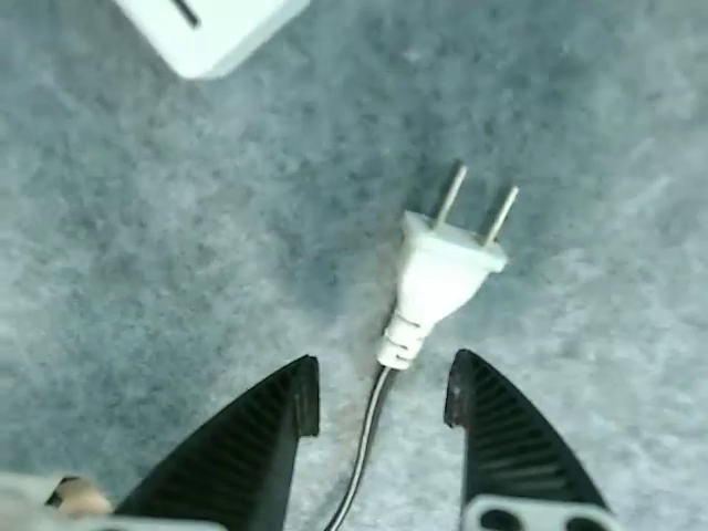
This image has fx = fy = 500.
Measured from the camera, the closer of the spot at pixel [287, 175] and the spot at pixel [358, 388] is the spot at pixel [287, 175].
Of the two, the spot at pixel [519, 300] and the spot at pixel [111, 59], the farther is the spot at pixel [519, 300].
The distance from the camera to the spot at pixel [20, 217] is 0.12 m.
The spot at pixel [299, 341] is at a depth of 0.13 m.
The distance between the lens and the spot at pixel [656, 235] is 0.12 m.
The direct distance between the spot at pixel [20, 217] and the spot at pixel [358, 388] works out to 0.09 m.
